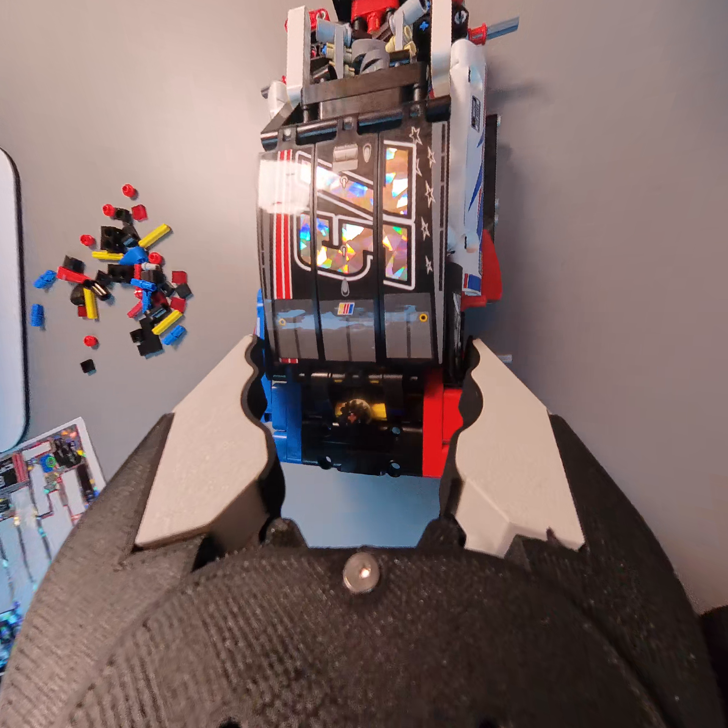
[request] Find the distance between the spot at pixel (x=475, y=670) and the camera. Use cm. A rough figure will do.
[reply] I'd estimate 4cm.
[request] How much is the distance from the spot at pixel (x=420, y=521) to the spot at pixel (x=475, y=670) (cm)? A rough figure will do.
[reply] They're about 16cm apart.
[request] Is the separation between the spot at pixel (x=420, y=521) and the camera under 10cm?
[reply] No.
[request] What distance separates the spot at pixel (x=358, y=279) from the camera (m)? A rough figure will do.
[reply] Somewhere near 0.11m.
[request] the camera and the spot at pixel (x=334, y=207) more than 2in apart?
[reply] Yes.
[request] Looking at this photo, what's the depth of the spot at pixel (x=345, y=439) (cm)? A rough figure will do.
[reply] Roughly 13cm.
